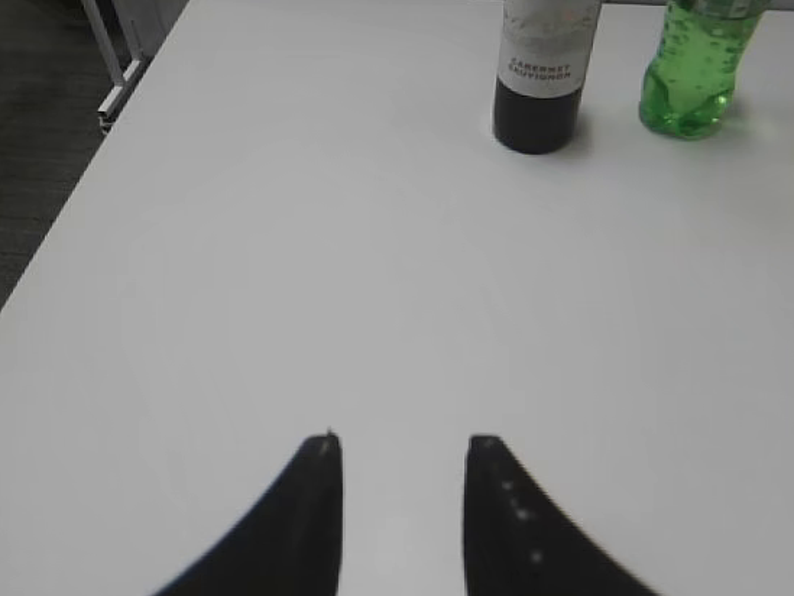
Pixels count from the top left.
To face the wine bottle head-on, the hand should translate 9.5 cm right and 5.6 cm up.
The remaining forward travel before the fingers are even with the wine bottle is 37.6 cm.
